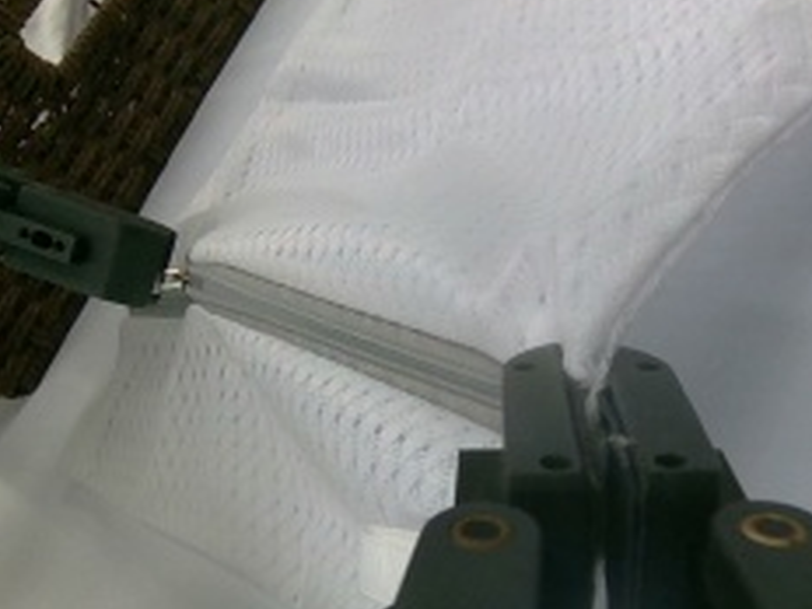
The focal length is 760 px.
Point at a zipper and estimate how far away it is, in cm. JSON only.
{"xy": [334, 330], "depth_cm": 20.2}
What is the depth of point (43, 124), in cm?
36.0
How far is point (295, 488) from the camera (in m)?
0.21
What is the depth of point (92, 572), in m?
0.26
